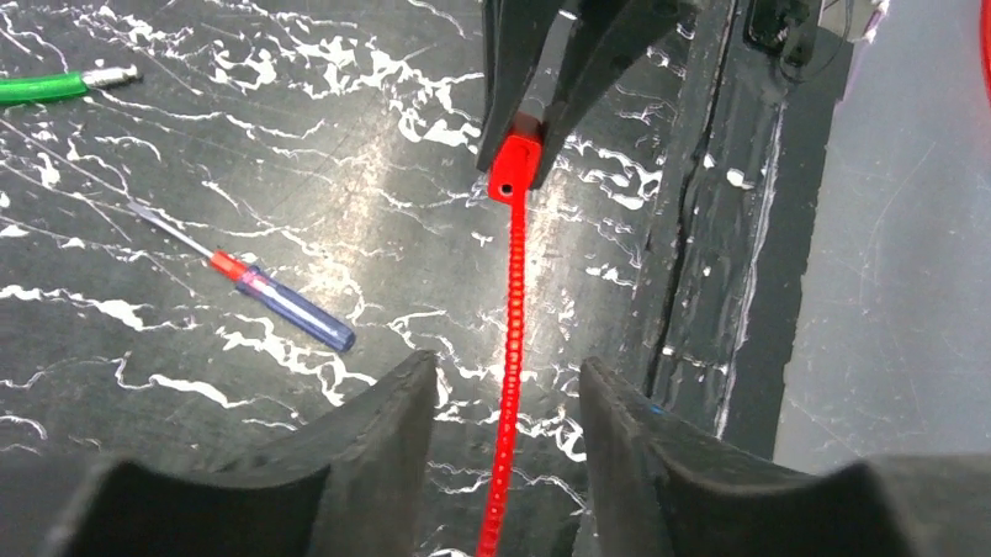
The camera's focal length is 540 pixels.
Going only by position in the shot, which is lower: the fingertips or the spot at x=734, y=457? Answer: The spot at x=734, y=457.
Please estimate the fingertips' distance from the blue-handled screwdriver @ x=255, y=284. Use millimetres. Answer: 262mm.
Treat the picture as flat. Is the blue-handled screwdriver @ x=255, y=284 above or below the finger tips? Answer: Above.
